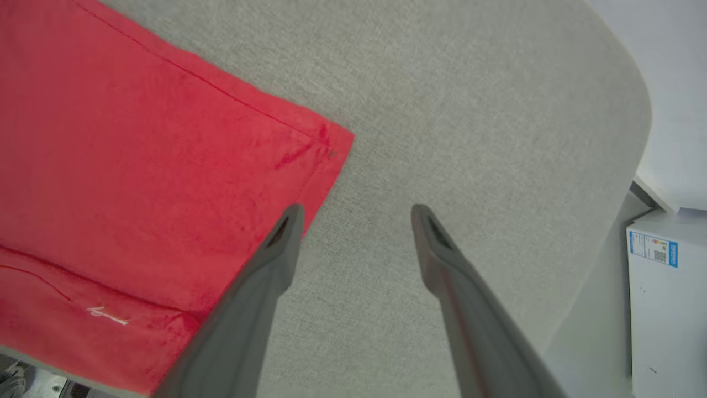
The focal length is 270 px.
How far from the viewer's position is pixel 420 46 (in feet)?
0.650

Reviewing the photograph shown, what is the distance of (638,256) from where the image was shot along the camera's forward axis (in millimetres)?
608

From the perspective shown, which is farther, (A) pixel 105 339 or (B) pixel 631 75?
(B) pixel 631 75

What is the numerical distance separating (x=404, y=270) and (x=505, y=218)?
0.330 ft

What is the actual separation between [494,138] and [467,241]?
8.8 centimetres

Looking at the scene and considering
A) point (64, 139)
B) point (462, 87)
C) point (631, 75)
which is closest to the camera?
point (64, 139)

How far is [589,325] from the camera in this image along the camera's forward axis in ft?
2.056

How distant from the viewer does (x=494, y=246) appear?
23.6 cm

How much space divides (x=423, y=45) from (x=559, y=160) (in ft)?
0.531

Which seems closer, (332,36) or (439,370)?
(332,36)

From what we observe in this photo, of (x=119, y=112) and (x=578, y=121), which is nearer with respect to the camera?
(x=119, y=112)

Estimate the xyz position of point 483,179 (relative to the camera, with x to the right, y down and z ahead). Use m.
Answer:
(0.109, -0.014, 0.223)

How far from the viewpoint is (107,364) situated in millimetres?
172

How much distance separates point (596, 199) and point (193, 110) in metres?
0.358

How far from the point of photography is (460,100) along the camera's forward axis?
21.0cm

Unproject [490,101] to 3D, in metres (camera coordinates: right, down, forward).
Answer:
(0.112, -0.076, 0.217)

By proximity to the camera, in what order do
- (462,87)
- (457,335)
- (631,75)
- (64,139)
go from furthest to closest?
(631,75), (462,87), (64,139), (457,335)

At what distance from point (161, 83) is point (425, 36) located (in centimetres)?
18.2

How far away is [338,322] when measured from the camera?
217 mm

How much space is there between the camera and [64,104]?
0.155m

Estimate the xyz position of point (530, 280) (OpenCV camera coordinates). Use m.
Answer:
(0.170, 0.079, 0.254)

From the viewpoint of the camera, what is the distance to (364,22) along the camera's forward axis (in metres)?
0.187

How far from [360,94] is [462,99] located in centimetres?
8.2
